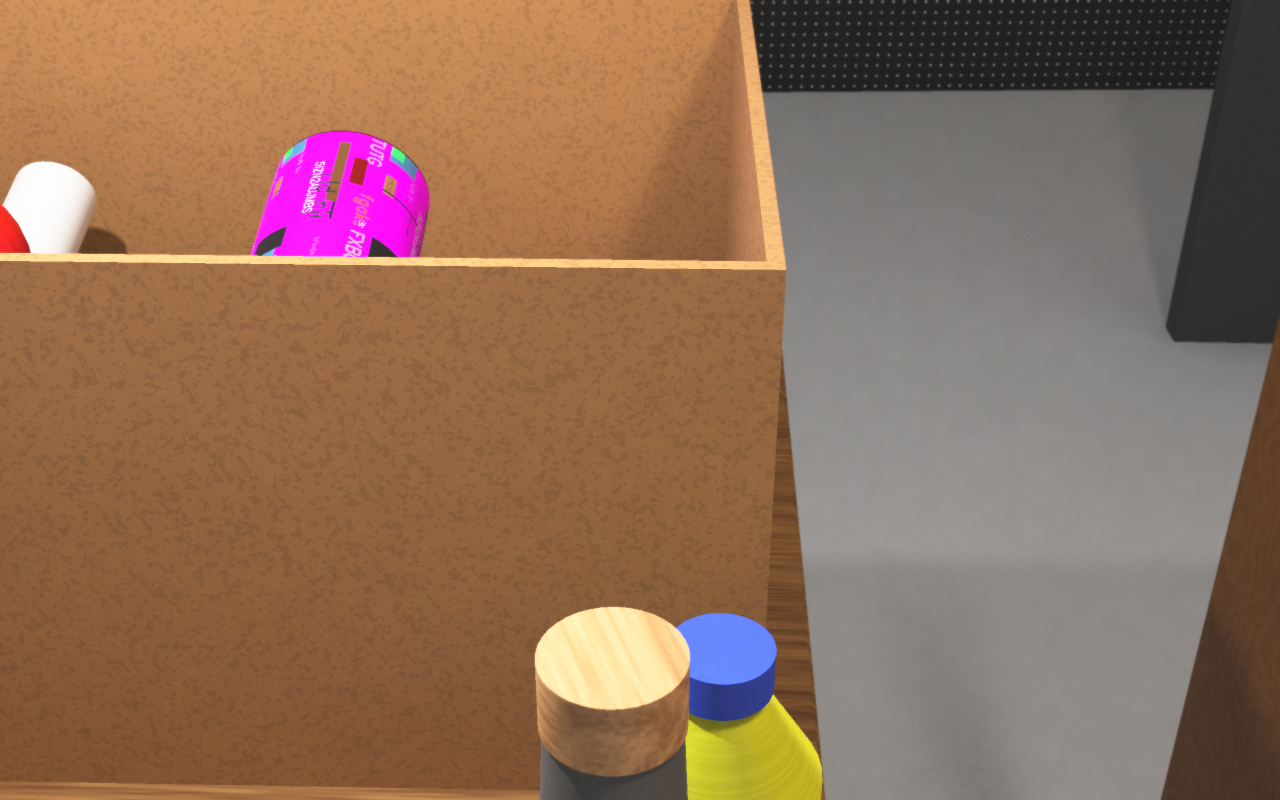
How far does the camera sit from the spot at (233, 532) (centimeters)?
52.0cm.

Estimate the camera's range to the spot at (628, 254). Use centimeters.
78.9cm.

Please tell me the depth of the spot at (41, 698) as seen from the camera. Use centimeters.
56.1cm.

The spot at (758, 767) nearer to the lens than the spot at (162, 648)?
Yep.

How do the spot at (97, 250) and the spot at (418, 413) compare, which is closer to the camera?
The spot at (418, 413).

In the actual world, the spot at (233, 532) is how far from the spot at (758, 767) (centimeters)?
20.5cm.

